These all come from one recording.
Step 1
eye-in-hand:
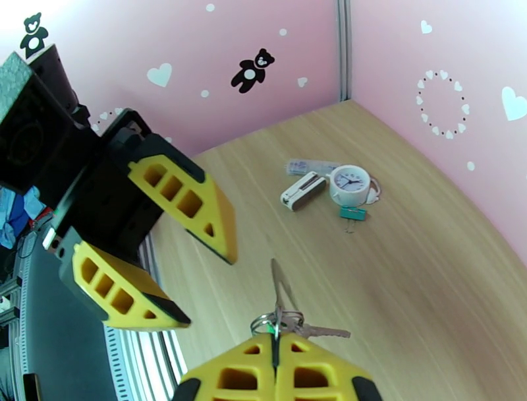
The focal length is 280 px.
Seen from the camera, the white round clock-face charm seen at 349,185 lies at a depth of 57 centimetres.
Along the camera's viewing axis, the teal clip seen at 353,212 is 54 centimetres out.
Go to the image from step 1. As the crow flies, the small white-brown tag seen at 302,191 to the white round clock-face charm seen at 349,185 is 10 centimetres.
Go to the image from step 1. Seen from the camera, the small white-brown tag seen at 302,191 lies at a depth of 58 centimetres.
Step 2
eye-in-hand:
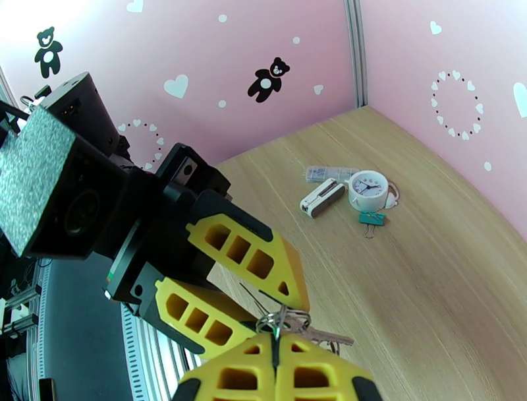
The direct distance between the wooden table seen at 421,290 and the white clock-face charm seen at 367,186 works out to 25 centimetres.
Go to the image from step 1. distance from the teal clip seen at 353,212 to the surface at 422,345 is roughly 30 centimetres
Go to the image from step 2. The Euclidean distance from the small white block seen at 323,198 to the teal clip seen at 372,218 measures 11 centimetres.
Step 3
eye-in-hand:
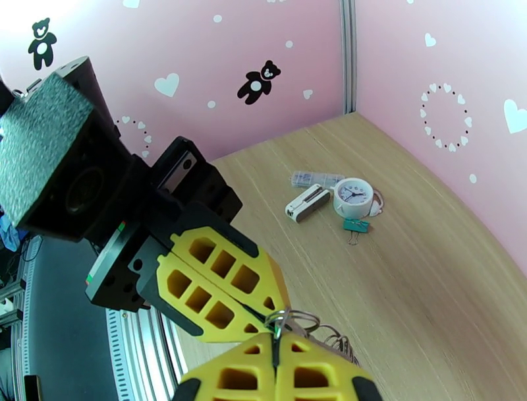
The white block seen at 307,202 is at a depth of 59 centimetres.
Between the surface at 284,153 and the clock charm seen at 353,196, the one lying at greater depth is the surface at 284,153.
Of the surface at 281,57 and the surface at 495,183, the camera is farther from the surface at 281,57.
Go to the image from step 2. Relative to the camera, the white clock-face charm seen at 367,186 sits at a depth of 56 centimetres.
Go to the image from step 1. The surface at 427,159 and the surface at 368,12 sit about 45 centimetres from each other.
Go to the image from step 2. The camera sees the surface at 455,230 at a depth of 48 centimetres.
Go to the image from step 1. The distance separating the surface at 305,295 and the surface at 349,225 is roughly 17 centimetres.
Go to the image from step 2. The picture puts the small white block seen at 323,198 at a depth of 58 centimetres.
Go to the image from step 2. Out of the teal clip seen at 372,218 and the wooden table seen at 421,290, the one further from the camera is the teal clip.
